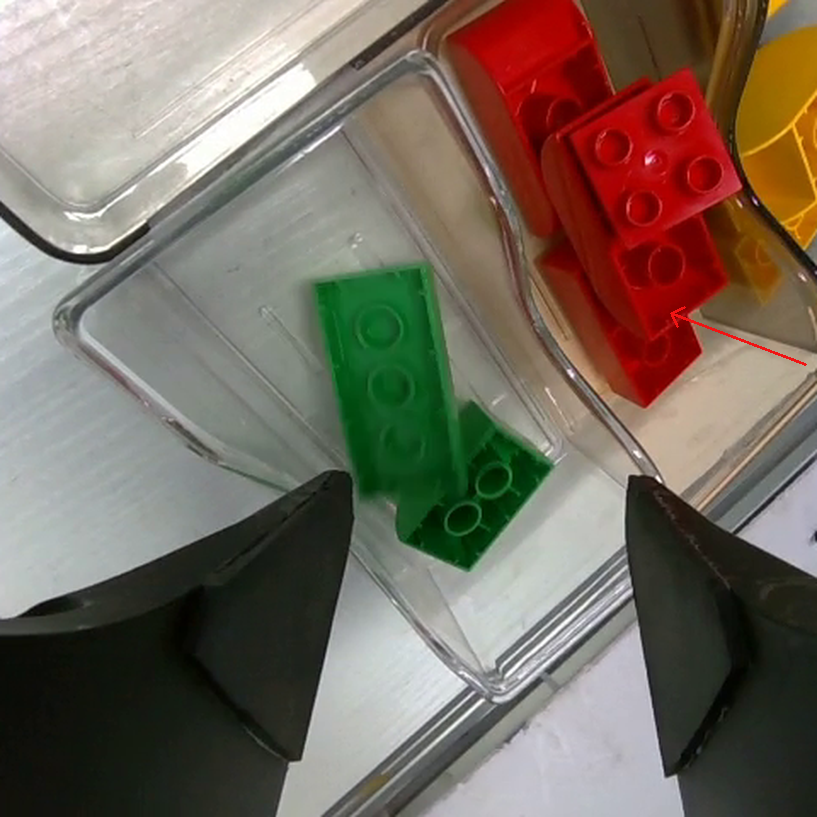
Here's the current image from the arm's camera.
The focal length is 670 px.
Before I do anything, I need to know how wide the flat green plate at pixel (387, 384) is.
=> About 31 mm.
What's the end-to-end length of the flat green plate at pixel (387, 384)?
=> About 62 mm.
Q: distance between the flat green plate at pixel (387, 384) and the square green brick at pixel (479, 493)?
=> About 49 mm.
